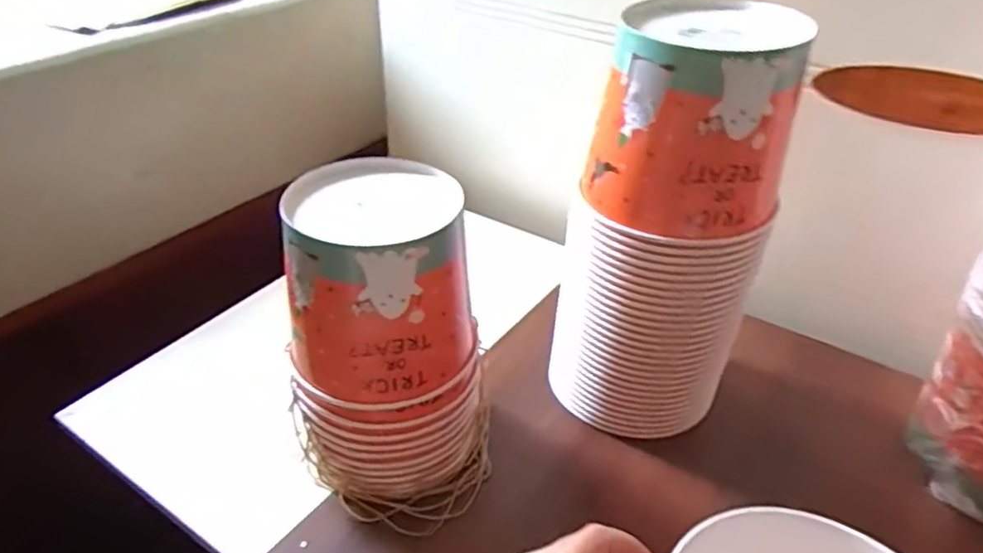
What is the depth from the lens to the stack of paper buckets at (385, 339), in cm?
54.9
